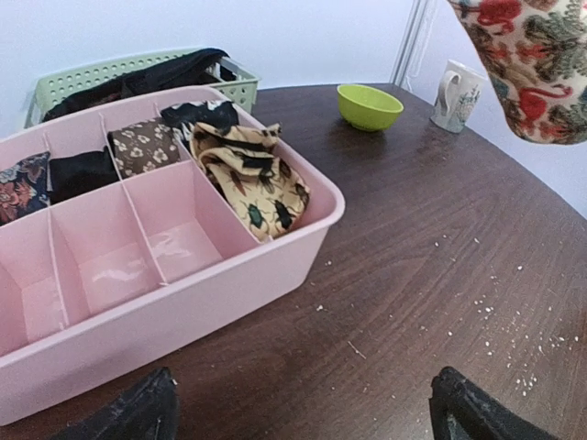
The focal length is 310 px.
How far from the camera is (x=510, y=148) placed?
58.2cm

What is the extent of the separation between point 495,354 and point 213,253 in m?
0.26

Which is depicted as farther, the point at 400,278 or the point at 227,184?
the point at 400,278

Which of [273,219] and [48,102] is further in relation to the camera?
[48,102]

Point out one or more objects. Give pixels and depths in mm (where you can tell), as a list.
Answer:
- mug (455, 92): 514 mm
- green bowl (369, 105)

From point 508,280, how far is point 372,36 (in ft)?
2.10

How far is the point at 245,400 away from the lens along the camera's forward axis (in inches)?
6.91

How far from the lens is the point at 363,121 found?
17.85 inches

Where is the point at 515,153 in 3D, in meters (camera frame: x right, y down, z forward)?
(0.490, -0.174, 0.575)

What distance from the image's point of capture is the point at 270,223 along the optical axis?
0.21m

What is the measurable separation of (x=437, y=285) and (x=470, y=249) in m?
0.08

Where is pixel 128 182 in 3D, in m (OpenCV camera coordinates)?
(-0.127, -0.035, 0.203)

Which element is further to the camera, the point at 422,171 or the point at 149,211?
the point at 422,171

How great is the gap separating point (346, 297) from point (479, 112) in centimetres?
63.8

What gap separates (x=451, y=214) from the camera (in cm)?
36.0

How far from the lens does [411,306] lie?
0.25 m

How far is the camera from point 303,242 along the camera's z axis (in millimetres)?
183

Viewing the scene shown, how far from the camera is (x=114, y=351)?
137 millimetres
